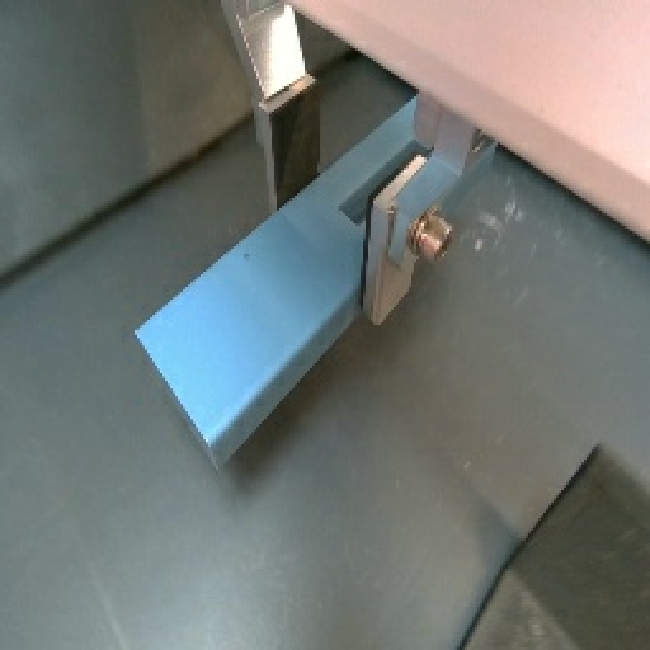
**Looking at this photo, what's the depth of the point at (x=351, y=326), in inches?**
7.0in

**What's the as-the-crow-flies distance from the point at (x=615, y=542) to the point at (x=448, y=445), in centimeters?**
5.5cm

